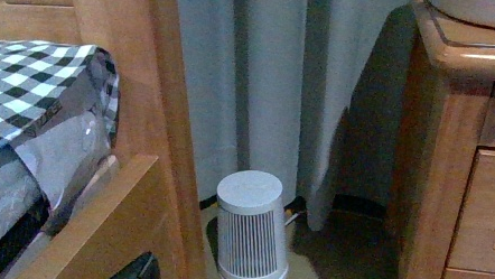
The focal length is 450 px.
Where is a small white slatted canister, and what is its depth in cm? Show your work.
Pixel: (250, 244)
Edge pixels: (219, 233), (284, 232)
Apparent size = sqrt((284 - 219)^2 + (233 - 232)^2) = 65 px
Physical size: about 11.5 cm
Distance = focal length * physical size / apparent size = 450 * 11.5 / 65 = 79.6 cm
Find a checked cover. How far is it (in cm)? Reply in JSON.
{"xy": [5, 118], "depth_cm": 25.6}
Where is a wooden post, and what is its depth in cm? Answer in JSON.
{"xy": [168, 127], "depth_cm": 39.8}
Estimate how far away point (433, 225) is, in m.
0.457
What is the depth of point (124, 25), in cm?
34.6
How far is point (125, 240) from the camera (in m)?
0.346
